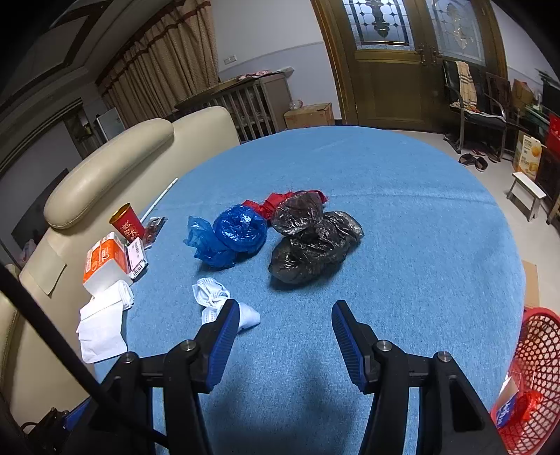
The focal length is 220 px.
Distance, the surface at (158, 324) to the surface at (326, 355)?
8.8 inches
Does the gap between the lens and the surface at (393, 171) exceed 20 inches?
no
What's the distance to the surface at (326, 355) from the camera position?
7.0 inches
What's the difference between how far the surface at (316, 158) is and how far the surface at (406, 310) is from the camera?
10.7 inches
What is the distance between the camera and the surface at (158, 324)?
9.8 inches
What is the depth value of the surface at (392, 357)?
2.6 inches
